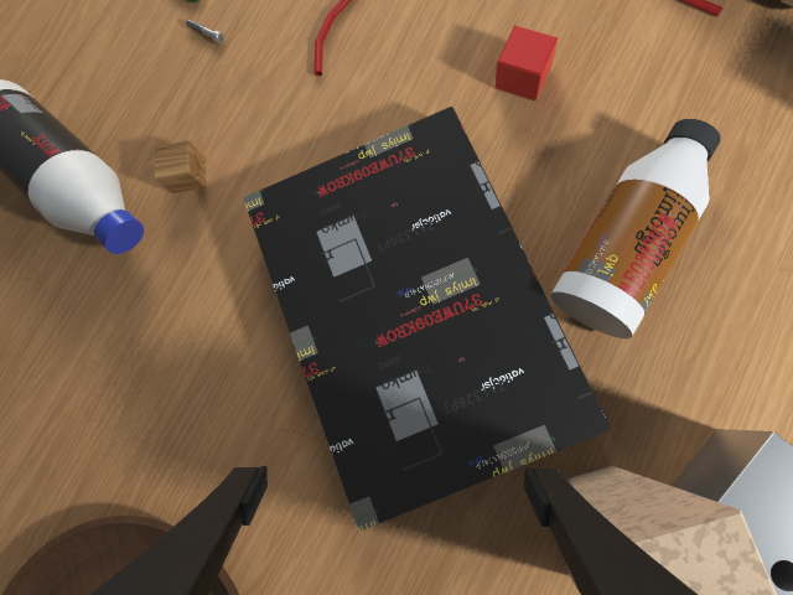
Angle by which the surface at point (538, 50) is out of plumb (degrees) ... 90
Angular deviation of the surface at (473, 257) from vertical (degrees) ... 90
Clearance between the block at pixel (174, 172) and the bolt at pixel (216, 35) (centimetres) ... 10.1
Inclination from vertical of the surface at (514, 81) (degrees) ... 0
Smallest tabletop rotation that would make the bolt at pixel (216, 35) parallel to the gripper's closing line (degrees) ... 31
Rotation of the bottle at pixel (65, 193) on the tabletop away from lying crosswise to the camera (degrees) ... 41
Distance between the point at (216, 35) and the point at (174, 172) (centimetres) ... 13.2
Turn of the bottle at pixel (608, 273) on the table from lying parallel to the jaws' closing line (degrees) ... 58
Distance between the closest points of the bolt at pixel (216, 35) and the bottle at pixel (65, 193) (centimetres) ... 13.0
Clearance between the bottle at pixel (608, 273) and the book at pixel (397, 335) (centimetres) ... 0.4
